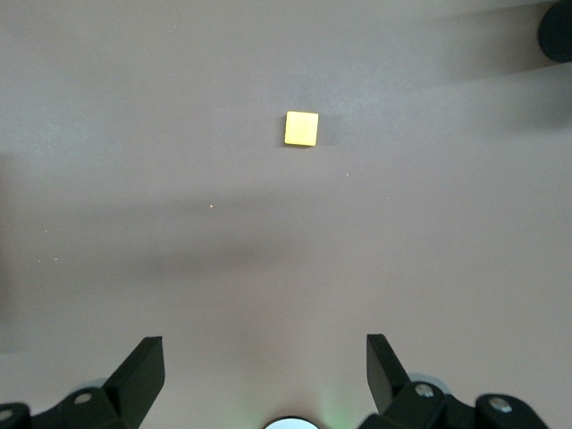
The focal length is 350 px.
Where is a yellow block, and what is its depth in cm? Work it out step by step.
Location: (300, 122)
Edges: (300, 145), (302, 112)
Apparent size = √((302 − 300)² + (145 − 112)²) = 33 px
Actual size ≈ 5.1 cm
Distance = focal length × actual size ÷ apparent size = 350 × 5.1 ÷ 33 = 54.1 cm
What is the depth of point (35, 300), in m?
0.664
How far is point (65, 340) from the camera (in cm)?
68.0
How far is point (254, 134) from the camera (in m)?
0.589
